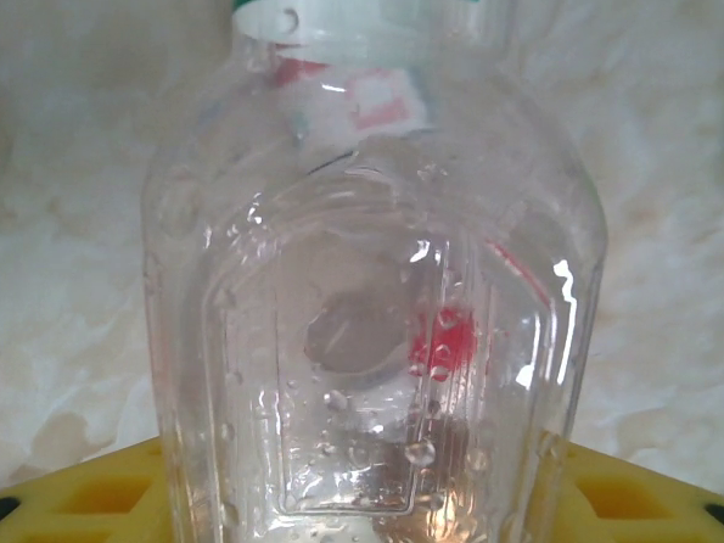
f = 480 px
point x=276, y=44 distance from viewpoint: 158 mm
point x=470, y=79 depth estimate: 177 mm
estimated 3D distance, point x=678, y=57 to point x=470, y=79: 188 mm
farther from viewpoint point x=95, y=206 vs point x=678, y=57: Point x=678, y=57
farther object (point x=40, y=440 | point x=634, y=26): Point x=634, y=26
distance camera to point x=652, y=149: 280 mm
